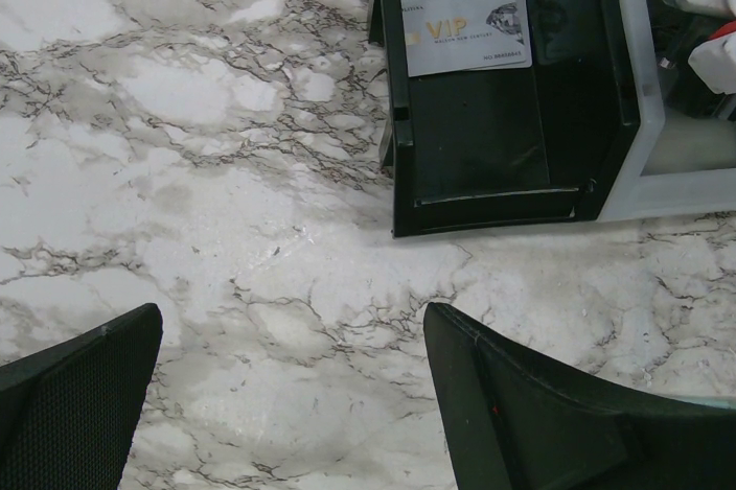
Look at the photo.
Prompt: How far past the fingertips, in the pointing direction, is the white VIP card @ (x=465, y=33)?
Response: 22.8 cm

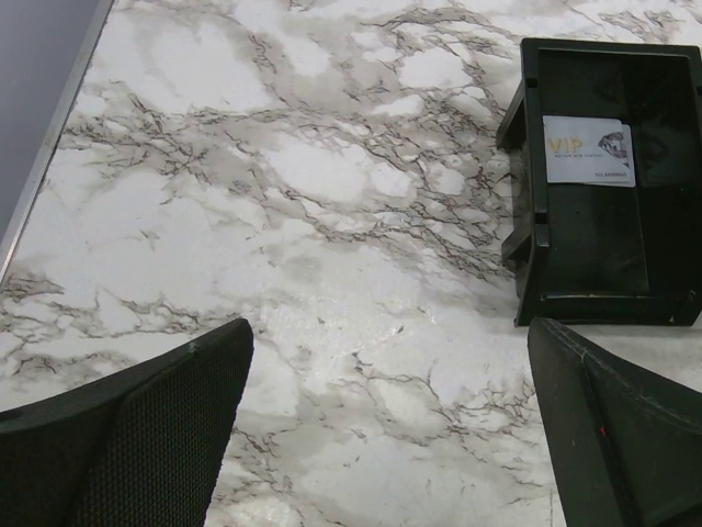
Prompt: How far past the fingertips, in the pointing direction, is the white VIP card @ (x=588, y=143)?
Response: 22.9 cm

